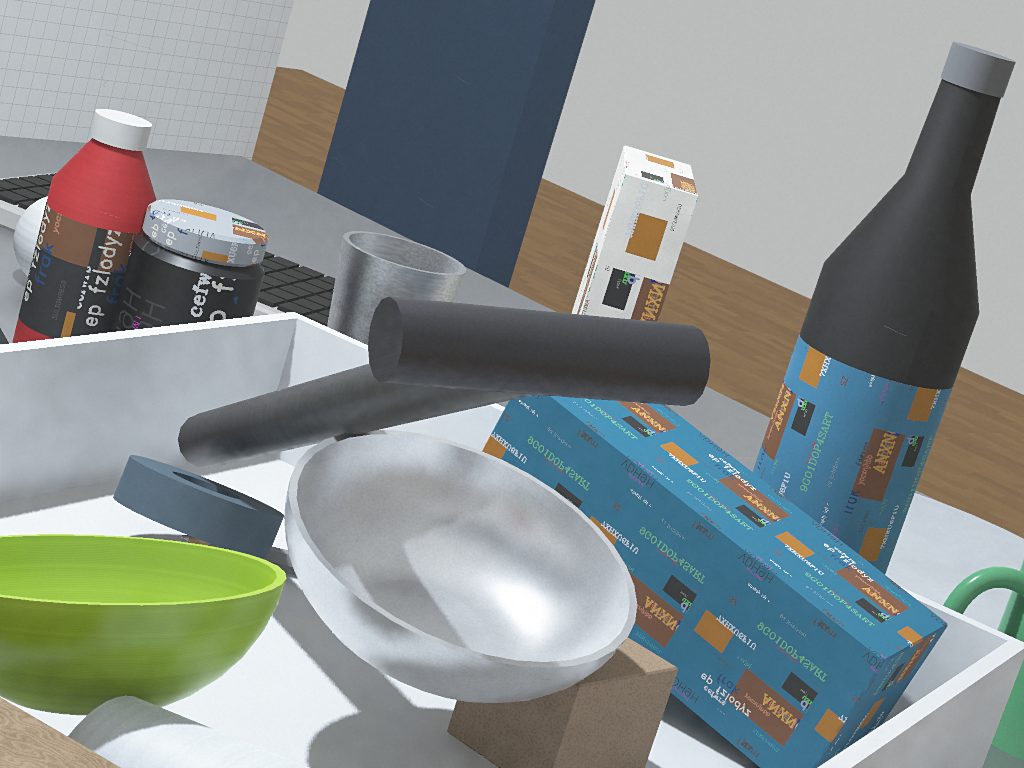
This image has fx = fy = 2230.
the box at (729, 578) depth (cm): 91.7
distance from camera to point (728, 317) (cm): 545.1
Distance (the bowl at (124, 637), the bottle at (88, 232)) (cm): 52.5
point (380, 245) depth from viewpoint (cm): 120.4
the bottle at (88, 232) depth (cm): 115.3
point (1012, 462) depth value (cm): 486.6
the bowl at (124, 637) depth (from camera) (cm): 66.2
